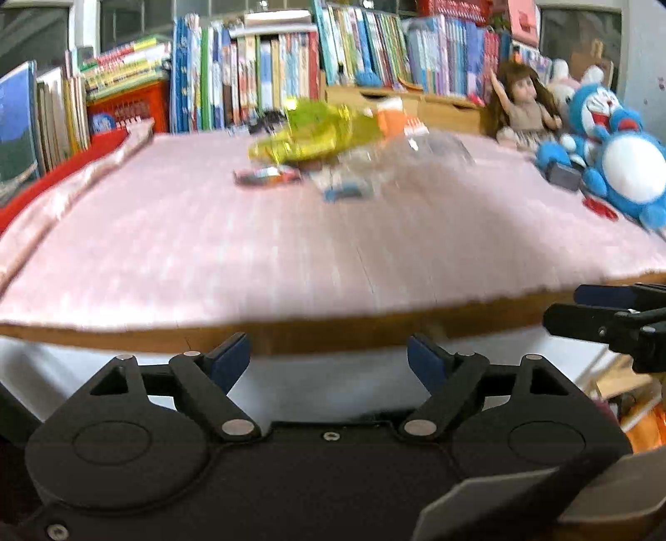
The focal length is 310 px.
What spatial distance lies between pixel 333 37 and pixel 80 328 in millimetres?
765

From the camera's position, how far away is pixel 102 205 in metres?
0.31

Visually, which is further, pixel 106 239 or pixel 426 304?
pixel 106 239

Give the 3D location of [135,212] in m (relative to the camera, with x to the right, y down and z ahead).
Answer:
(-0.216, -0.055, 0.295)

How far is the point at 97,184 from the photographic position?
0.37 m

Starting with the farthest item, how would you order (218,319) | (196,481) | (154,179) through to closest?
(154,179) → (218,319) → (196,481)

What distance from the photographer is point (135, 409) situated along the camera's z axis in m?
0.06

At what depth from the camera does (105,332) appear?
0.586 ft

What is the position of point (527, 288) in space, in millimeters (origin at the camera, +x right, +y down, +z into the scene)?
(159, 21, 216)

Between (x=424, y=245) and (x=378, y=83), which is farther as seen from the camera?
(x=378, y=83)

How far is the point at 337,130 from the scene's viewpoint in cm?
31.0

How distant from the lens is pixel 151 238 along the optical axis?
254mm

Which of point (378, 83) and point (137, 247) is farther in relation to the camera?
point (378, 83)

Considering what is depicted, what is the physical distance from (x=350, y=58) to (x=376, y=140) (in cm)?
49.8

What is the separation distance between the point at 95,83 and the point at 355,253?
0.76m

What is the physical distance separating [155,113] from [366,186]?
0.57 metres

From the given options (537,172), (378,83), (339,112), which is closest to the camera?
(339,112)

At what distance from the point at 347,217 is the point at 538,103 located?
674mm

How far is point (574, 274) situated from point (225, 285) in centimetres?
31.0

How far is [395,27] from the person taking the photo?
61.2 centimetres

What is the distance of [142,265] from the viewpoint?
223 millimetres

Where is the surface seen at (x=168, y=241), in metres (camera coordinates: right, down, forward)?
(-0.144, -0.018, 0.251)

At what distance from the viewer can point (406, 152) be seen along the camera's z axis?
0.31 metres
